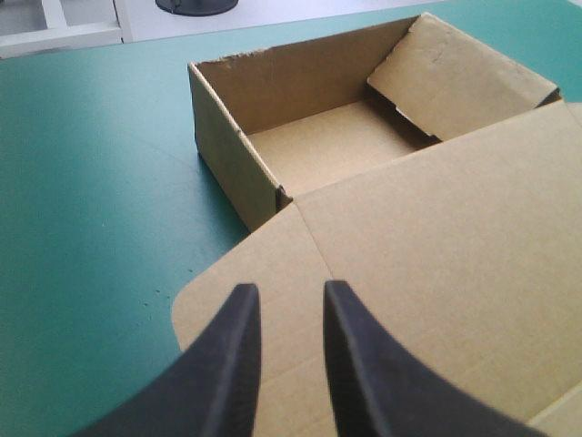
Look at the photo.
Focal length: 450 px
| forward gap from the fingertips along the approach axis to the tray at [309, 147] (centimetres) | 37.6 |
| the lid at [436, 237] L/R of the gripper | right |
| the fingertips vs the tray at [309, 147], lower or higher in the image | lower |
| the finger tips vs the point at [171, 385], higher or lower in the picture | higher |
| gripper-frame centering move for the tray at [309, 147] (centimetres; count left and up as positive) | (-2.6, -5.2) |
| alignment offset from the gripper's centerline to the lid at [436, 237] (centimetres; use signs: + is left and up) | (-8.8, -4.5) |
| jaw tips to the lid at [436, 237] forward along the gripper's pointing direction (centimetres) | 13.8 |
